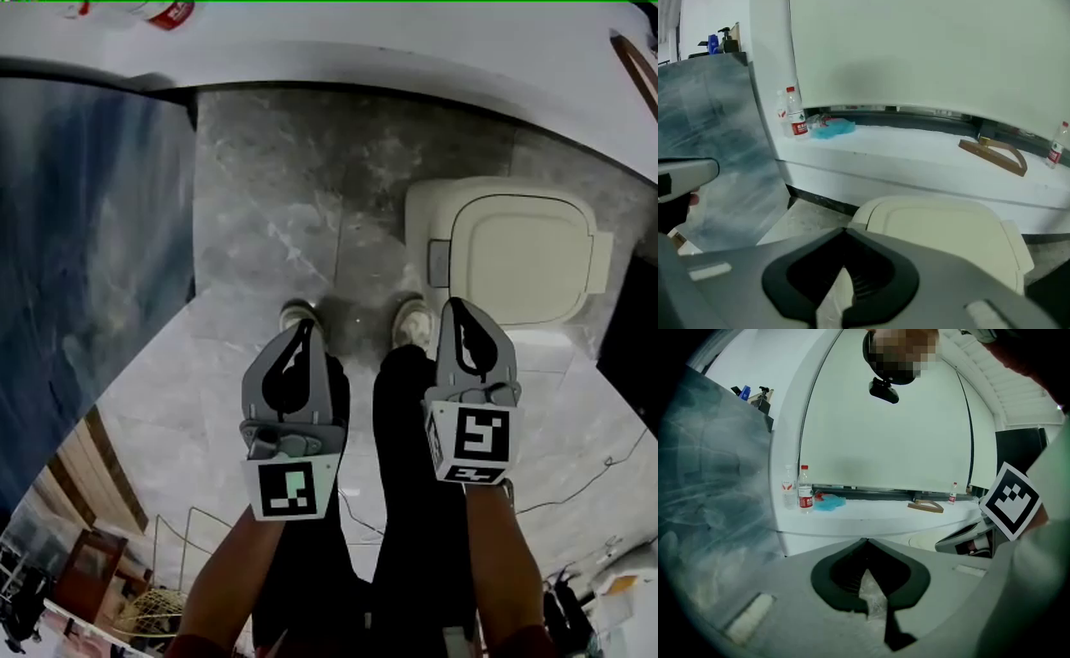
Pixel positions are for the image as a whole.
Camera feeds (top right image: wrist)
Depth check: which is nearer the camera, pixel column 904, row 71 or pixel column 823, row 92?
pixel column 904, row 71
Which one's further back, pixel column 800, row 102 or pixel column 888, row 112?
pixel column 888, row 112
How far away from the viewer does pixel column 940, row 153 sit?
0.396 metres
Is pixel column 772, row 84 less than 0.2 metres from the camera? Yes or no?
no
